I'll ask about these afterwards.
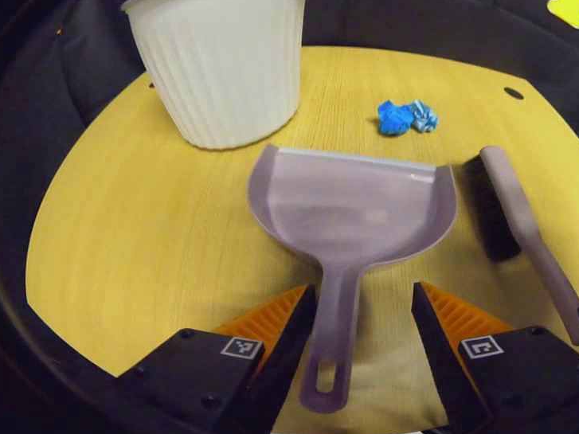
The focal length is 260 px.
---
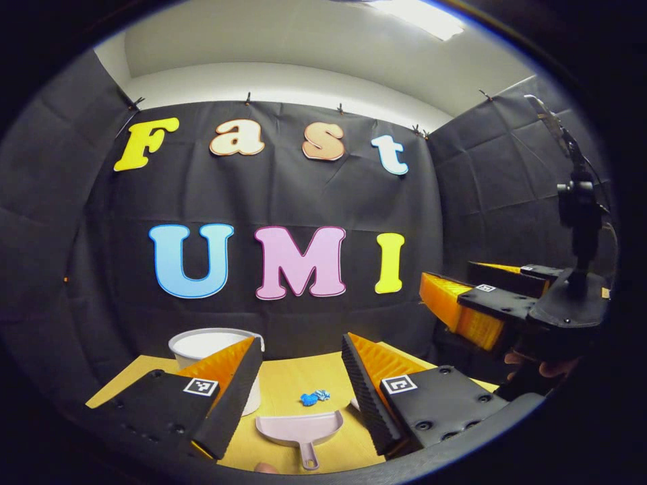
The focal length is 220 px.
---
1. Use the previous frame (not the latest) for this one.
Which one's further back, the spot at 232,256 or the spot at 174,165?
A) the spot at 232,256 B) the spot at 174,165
B) the spot at 174,165
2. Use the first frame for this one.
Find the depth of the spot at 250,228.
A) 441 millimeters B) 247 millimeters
B) 247 millimeters
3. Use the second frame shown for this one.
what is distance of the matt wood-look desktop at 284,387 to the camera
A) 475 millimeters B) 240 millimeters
A) 475 millimeters
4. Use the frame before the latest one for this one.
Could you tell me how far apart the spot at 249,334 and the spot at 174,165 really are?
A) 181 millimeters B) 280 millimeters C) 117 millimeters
B) 280 millimeters
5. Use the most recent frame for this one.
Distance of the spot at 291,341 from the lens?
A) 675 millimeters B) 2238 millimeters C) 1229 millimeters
A) 675 millimeters
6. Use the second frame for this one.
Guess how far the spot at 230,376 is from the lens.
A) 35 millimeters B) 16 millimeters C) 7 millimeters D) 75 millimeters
D) 75 millimeters
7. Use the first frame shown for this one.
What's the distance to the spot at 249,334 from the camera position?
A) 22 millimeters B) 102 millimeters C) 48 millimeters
B) 102 millimeters
